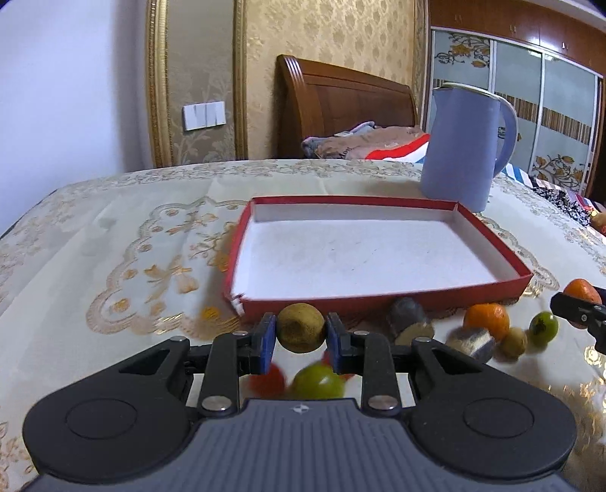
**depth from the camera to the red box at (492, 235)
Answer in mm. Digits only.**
311

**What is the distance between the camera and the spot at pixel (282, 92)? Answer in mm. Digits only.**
1159

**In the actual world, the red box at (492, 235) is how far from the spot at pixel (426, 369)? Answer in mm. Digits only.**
325

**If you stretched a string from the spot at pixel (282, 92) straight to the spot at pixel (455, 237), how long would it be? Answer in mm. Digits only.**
1113

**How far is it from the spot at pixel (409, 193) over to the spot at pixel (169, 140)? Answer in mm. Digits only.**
747

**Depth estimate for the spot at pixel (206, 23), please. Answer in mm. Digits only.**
703

